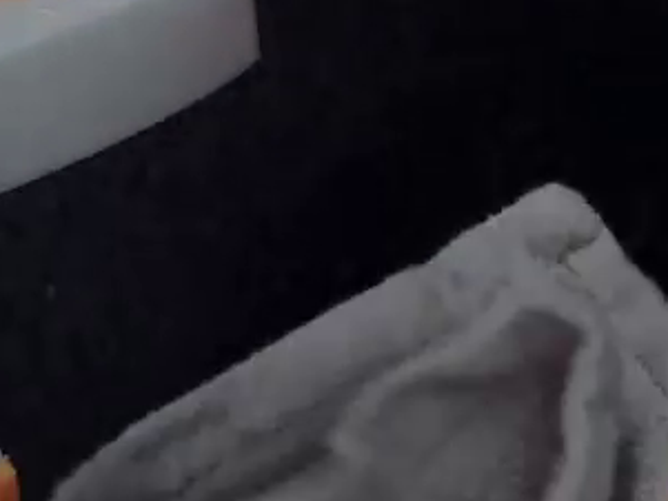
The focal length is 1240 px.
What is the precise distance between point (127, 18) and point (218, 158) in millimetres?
159

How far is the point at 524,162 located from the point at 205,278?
77 millimetres

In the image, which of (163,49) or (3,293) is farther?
(3,293)

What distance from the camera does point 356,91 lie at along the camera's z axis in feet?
0.889

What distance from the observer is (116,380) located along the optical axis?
27.4 centimetres

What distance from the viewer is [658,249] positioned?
0.709ft

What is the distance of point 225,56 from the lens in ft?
0.444

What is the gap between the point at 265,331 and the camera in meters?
0.257

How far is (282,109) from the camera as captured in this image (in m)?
0.281

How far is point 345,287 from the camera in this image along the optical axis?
0.250 metres

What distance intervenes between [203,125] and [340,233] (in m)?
0.056

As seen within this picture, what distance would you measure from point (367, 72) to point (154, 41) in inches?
5.76

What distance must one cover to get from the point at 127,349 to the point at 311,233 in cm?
5.1

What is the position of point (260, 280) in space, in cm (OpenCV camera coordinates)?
(-1.6, 0.6, 26.3)

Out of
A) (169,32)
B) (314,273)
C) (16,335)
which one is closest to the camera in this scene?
(169,32)

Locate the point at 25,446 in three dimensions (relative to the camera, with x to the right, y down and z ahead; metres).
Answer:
(-0.073, 0.046, 0.282)

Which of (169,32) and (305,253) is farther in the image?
(305,253)

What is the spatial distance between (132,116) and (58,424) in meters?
0.163

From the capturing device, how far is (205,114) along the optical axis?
294 millimetres

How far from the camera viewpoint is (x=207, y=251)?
0.275 metres

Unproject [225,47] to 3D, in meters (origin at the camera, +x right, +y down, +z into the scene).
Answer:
(-0.012, -0.023, 0.135)

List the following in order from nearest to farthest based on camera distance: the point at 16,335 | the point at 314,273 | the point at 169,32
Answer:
the point at 169,32
the point at 314,273
the point at 16,335

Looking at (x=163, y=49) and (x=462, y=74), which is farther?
(x=462, y=74)
